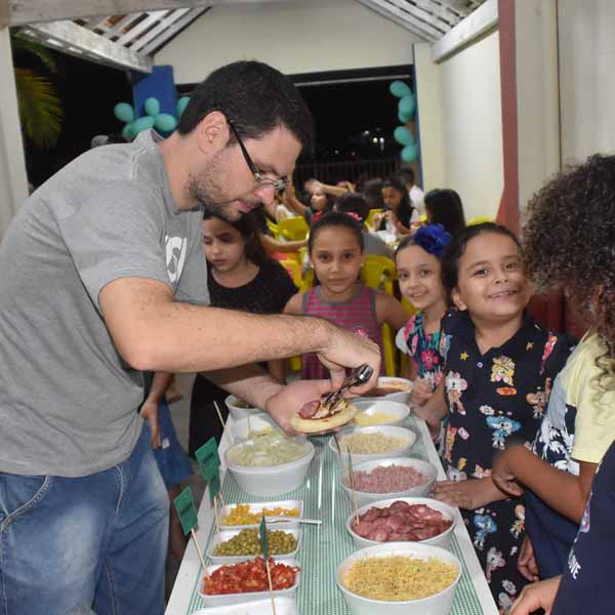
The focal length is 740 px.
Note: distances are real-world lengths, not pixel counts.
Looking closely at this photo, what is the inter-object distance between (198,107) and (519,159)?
264 centimetres

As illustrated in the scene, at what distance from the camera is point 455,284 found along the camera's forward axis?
2338 millimetres

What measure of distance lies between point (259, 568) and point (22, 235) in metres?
0.80

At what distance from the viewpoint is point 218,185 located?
61.1 inches

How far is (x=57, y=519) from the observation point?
1.52 meters

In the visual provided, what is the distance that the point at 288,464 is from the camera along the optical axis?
1817 mm

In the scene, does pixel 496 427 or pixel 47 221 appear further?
pixel 496 427

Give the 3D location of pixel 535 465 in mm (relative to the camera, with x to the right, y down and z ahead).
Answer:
(487, 338, 1582)

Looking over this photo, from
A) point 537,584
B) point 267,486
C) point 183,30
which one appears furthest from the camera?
point 183,30

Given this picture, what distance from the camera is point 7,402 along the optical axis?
1.54 meters

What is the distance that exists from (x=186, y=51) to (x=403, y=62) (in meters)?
3.04

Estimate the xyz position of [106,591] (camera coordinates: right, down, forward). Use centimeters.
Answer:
(-49, 70, 181)

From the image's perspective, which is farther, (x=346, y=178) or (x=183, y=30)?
(x=346, y=178)

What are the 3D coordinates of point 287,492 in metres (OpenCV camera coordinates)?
(-0.05, 0.47, 1.87)

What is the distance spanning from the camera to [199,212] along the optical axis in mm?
1813

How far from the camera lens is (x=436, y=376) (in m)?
2.62

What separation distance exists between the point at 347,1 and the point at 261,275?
8088 mm

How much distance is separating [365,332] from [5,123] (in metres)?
4.54

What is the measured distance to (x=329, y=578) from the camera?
144 cm

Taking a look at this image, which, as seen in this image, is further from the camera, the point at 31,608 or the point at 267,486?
the point at 267,486

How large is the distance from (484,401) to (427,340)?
0.67 meters

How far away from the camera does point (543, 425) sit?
1.67 meters

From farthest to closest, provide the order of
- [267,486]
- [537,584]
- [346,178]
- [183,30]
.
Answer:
[346,178]
[183,30]
[267,486]
[537,584]
